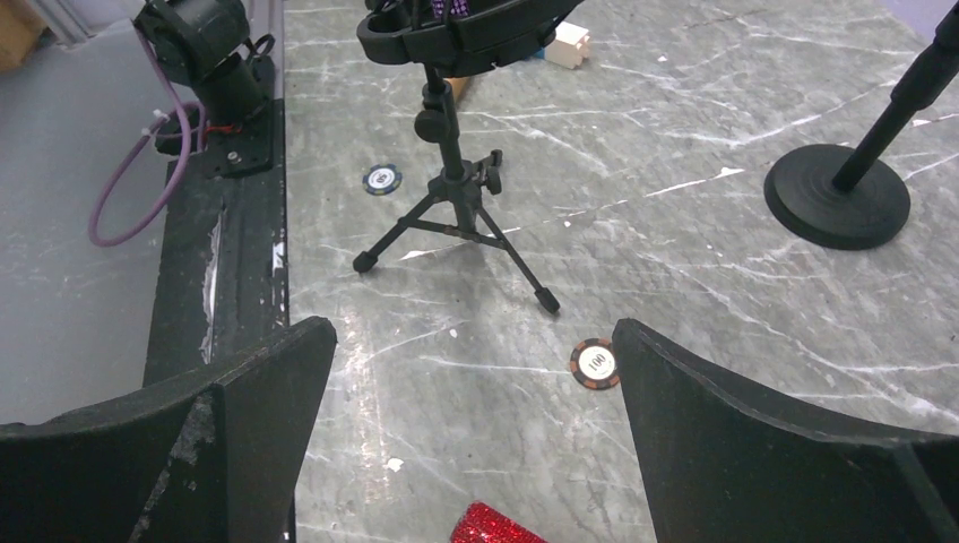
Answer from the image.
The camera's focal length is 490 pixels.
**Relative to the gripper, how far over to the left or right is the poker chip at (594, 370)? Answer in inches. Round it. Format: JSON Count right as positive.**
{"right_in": 3}

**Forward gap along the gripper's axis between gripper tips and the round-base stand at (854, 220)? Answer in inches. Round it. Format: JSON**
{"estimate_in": 8}

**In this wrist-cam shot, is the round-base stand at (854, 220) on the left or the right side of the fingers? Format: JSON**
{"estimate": "right"}

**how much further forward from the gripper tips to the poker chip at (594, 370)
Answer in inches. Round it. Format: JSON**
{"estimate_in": 4}

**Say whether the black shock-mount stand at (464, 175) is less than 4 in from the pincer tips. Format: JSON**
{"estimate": false}

